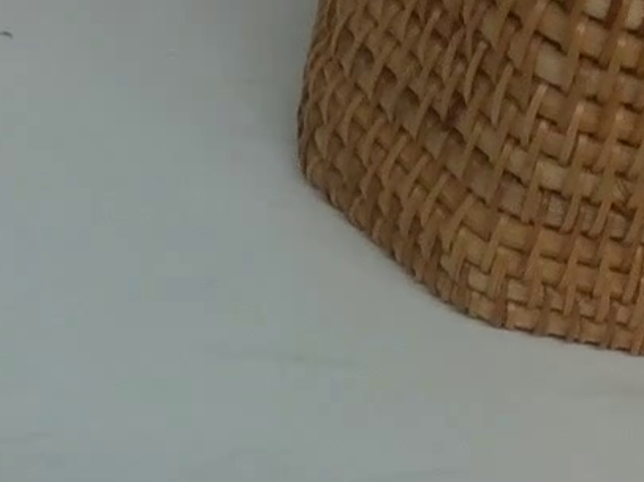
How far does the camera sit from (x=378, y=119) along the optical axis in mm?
307

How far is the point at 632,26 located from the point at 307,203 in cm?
9.2

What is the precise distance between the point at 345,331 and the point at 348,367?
0.035 feet

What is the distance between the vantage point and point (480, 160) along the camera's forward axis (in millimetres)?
288

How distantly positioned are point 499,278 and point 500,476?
0.044 meters

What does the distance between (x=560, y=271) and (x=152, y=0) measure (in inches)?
5.55

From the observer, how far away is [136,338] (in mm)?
284

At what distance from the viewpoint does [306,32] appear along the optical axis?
382 millimetres

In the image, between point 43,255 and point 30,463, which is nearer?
point 30,463

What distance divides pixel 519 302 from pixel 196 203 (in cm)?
7.4

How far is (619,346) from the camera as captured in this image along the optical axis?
31.0 cm

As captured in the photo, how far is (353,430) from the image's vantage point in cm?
27.7

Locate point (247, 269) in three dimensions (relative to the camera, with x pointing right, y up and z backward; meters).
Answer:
(-0.016, -0.006, -0.307)

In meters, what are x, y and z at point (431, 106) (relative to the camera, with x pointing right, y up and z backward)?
(0.022, 0.027, -0.293)

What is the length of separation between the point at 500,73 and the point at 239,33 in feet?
0.383

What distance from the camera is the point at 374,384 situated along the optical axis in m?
0.288

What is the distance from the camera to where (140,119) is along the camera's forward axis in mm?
338

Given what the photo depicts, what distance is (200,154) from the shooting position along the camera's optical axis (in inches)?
13.14

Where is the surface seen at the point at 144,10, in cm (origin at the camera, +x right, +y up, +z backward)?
(-4.6, 5.9, -37.4)
